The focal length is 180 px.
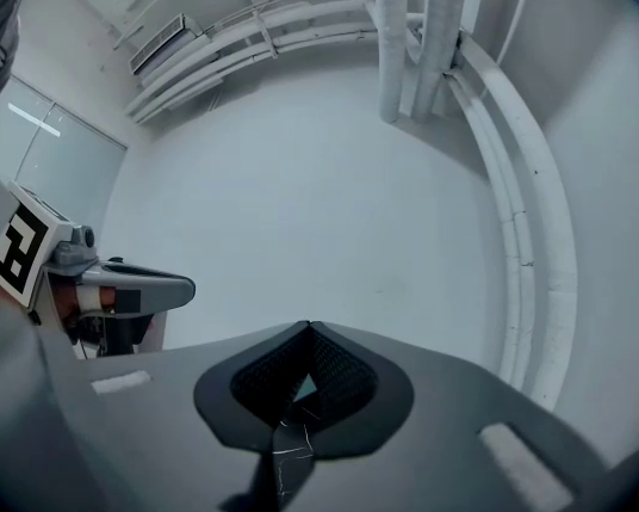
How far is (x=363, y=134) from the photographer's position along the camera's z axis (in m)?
0.888

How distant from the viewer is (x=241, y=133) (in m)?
1.098

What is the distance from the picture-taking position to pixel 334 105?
952mm

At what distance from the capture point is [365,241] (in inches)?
32.66

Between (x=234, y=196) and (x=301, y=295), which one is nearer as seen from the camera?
(x=301, y=295)

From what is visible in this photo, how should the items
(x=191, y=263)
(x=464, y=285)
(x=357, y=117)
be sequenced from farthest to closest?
(x=191, y=263), (x=357, y=117), (x=464, y=285)

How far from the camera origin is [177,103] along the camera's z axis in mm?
1210

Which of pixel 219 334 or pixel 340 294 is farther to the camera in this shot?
pixel 219 334

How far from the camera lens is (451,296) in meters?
0.717

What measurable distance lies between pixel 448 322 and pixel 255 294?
3.124 feet

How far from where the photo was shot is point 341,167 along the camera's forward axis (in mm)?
894

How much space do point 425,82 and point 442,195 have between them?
0.572m

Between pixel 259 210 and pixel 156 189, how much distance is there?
129.6 centimetres

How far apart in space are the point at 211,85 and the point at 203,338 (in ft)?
7.144

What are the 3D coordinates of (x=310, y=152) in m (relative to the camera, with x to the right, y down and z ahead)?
(-0.051, -0.603, 0.946)

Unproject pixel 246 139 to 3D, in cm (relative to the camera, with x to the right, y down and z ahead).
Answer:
(-52.7, -83.0, 107.7)

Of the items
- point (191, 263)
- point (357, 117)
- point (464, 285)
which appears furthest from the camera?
point (191, 263)

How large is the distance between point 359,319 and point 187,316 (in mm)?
1082

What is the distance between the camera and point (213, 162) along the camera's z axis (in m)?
1.121

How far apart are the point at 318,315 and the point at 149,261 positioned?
148.3 centimetres

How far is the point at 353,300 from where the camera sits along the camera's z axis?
815mm

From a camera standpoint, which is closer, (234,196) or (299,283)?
(299,283)

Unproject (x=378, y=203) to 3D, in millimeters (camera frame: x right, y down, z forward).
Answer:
(290, -253, 833)
